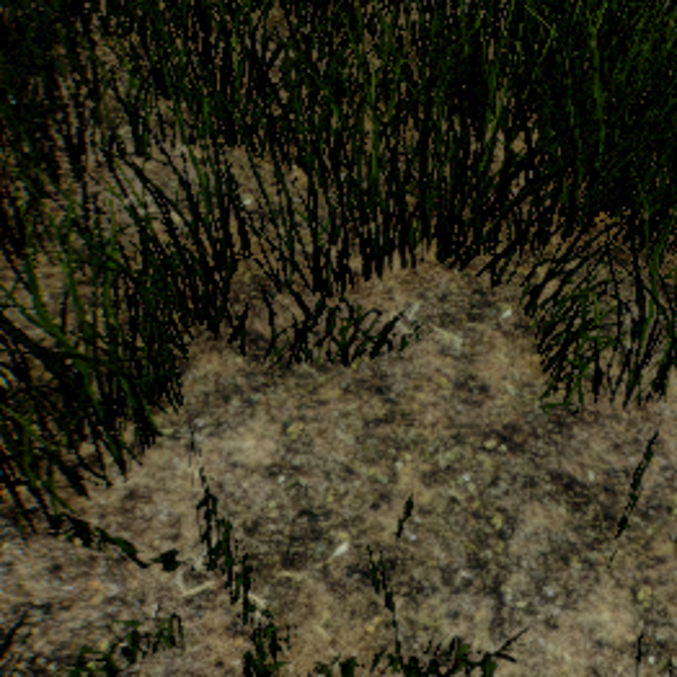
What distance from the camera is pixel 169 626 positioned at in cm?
179

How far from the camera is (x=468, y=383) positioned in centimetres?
242

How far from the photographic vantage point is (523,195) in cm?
270

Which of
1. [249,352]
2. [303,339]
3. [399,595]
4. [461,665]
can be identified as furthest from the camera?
[249,352]

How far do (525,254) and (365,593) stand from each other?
4.63ft

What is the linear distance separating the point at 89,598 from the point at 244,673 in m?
0.43

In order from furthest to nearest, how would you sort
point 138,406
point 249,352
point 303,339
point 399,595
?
1. point 249,352
2. point 303,339
3. point 138,406
4. point 399,595

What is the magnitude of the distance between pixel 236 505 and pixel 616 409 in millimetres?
1097

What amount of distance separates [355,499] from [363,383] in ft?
1.30

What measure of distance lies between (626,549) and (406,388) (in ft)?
2.50

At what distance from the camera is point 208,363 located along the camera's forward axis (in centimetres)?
246

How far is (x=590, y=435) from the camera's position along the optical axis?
2290mm

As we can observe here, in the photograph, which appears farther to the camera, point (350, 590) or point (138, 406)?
point (138, 406)

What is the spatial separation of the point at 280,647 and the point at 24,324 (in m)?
1.23

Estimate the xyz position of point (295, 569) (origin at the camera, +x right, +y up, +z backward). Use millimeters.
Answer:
(-76, -534, -2000)

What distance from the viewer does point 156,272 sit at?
2.28 meters

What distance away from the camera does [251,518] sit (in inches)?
82.7

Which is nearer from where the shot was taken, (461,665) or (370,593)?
(461,665)

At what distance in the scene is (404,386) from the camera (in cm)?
241

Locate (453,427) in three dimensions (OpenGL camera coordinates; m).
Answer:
(0.34, -0.25, -2.31)

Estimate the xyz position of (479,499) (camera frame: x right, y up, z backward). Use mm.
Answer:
(378, -421, -2132)

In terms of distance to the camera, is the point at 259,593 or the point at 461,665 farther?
the point at 259,593

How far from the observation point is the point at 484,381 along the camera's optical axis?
2432 millimetres
